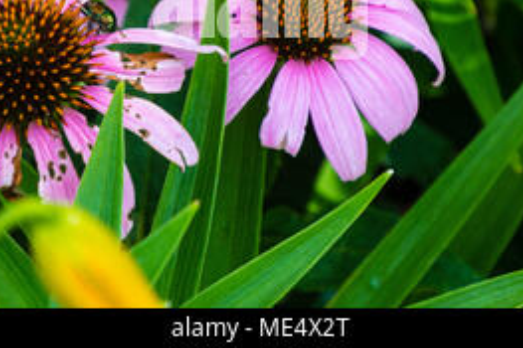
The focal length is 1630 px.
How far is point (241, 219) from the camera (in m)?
0.439
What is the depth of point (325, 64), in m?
0.417
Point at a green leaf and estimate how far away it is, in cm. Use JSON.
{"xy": [209, 148], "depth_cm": 41.3}
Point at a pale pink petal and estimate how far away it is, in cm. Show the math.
Location: (337, 122)
Endpoints: (319, 60), (354, 177)
Size in the image = sqrt((354 - 319)^2 + (177 - 60)^2) = 122 px
Actual size: about 3.1 cm
Distance = focal length * actual size / size in the image = 1630 * 3.1 / 122 = 41.4 cm
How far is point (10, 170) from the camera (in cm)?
40.0
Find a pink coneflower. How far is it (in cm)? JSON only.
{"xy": [22, 86], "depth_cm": 40.8}
